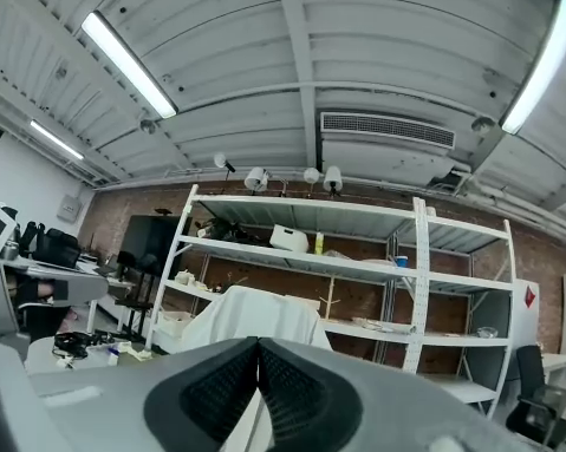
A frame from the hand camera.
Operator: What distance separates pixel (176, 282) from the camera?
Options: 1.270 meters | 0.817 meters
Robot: 1.270 meters
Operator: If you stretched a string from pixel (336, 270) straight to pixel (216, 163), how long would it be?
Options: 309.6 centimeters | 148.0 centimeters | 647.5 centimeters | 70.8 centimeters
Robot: 148.0 centimeters
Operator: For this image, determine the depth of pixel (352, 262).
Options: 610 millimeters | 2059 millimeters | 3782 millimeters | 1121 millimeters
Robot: 1121 millimeters
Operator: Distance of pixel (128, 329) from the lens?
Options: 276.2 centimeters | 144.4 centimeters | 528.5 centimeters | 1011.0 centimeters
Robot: 144.4 centimeters
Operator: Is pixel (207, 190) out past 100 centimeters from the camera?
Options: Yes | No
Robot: Yes
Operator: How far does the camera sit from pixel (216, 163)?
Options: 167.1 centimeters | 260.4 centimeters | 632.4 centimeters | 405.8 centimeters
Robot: 167.1 centimeters
